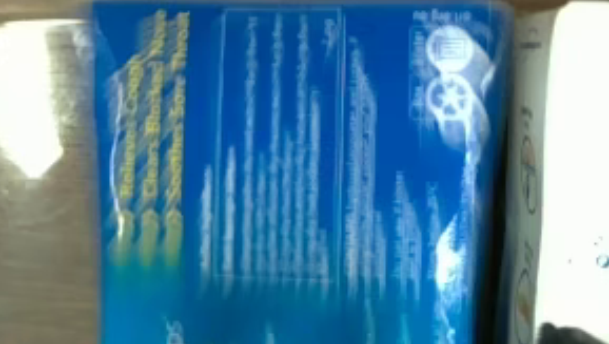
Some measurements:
(1) Distance of the point at (424, 323) from the lens?
Solution: About 132 mm
(2) does the point at (205, 53) sit further than 300 mm away from the lens
Solution: No
(3) Now find how far the point at (424, 323) is from the point at (582, 41).
Solution: About 58 mm
